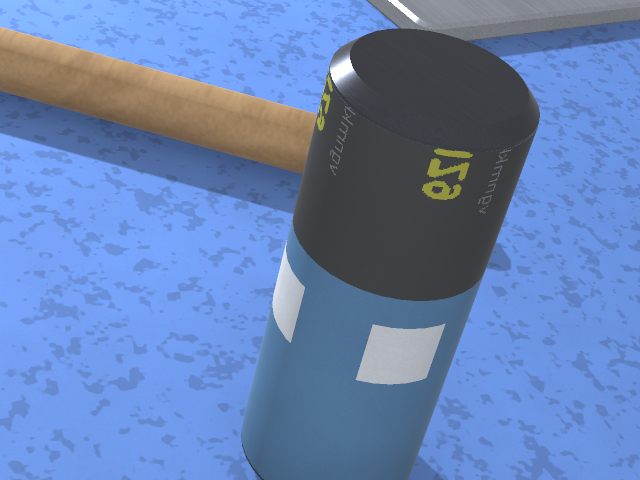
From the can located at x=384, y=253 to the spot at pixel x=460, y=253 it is 1.9 cm.
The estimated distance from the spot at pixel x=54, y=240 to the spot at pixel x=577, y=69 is 31.2 cm.
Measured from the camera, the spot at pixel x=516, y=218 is 51.0 cm away.
